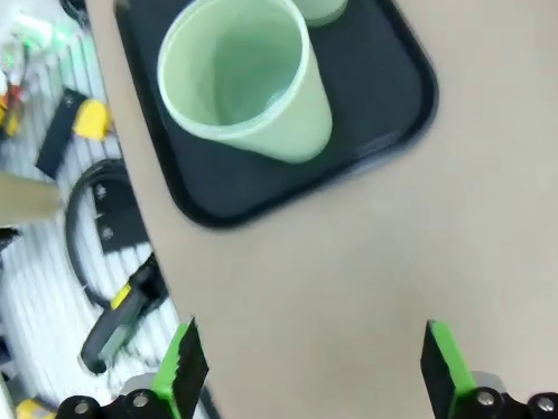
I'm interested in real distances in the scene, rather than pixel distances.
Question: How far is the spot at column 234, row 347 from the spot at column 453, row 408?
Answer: I'd say 12.1in.

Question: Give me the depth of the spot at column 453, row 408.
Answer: 3.6in from the camera.

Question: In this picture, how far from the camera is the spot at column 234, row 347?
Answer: 14.7in from the camera.

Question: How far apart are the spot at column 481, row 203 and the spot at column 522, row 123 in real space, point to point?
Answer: Around 3.2in, point to point.

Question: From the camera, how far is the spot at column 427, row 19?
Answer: That's 12.9in.

